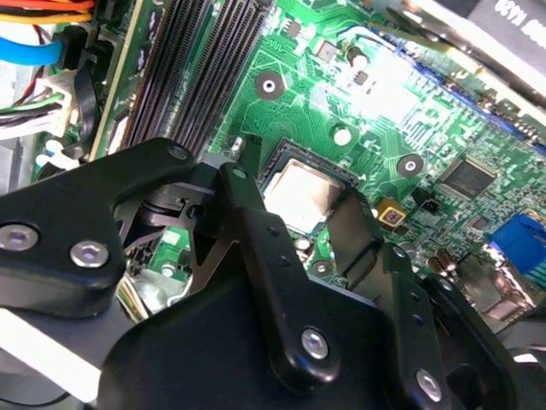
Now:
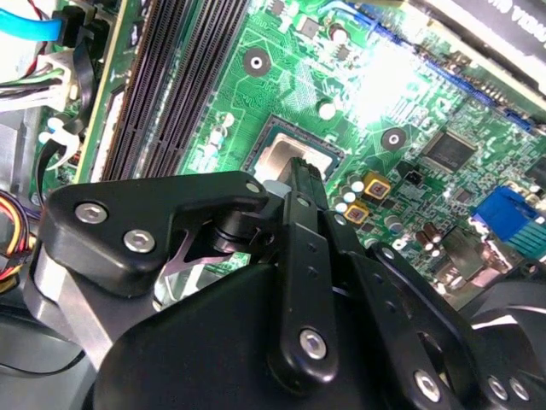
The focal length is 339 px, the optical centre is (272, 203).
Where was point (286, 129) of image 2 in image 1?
[298, 154]
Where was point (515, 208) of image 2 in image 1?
[534, 237]
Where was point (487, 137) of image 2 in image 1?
[507, 164]
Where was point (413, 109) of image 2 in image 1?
[432, 136]
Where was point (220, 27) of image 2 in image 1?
[232, 50]
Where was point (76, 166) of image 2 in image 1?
hidden
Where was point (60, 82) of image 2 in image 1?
[60, 107]
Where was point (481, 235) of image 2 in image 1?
[496, 261]
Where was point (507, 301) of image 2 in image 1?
[529, 341]
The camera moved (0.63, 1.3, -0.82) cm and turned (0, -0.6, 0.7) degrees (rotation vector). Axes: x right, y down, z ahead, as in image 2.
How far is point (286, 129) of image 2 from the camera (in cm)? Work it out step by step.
Same point in image 1: (298, 154)
Lens distortion: small
Corrected for the turn = (298, 154) rotated by (0, 0.6, -0.7) degrees = (301, 154)
Shift in y = 154 - 129 = 25 px
Pixels from centre = 154 - 203 = -49 px
Depth = (focal length × move down - pixels from centre × move ahead) / shift = (339 × 1.3 - (-49) × (-0.82)) / 25 = (440.7 - 40.18) / 25 = 400.52 / 25 = 16.0 cm
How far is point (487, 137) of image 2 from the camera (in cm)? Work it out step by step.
Same point in image 1: (507, 164)
Lens distortion: small
Corrected for the turn = (507, 164) rotated by (0, 0.6, -0.7) degrees = (512, 161)
Shift in x = 512 - 487 = 25 px
Pixels from centre = 512 - 272 = 240 px
Depth = (focal length × move right - pixels from centre × move ahead) / shift = (339 × 0.63 - 240 × (-0.82)) / 25 = (213.57 - (-196.8)) / 25 = 410.37 / 25 = 16.4 cm
